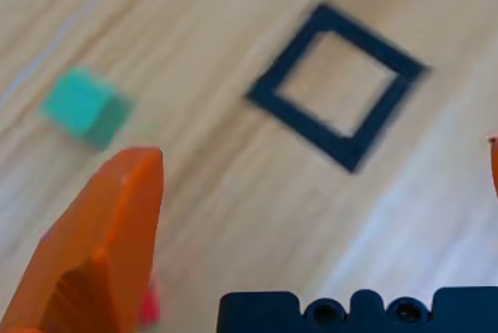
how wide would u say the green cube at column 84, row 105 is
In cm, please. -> 5.3 cm
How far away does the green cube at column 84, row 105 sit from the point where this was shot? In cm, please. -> The camera is 38.5 cm from the green cube at column 84, row 105.
